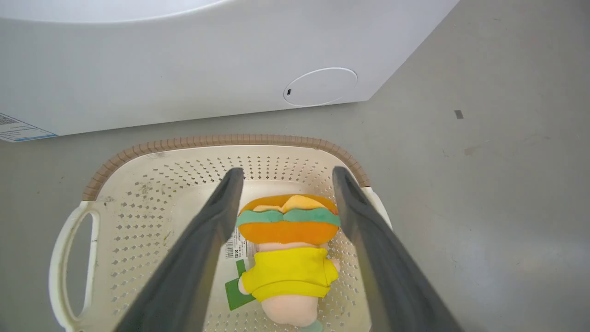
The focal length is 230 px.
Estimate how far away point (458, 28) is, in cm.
53.7
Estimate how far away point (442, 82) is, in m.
0.489
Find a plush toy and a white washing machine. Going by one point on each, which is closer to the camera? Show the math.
Plush toy: pixel (289, 222), depth ≈ 28.4 cm
White washing machine: pixel (115, 63), depth ≈ 22.1 cm
Compare the depths: 22.1 < 28.4
Answer: white washing machine
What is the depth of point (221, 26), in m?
0.198
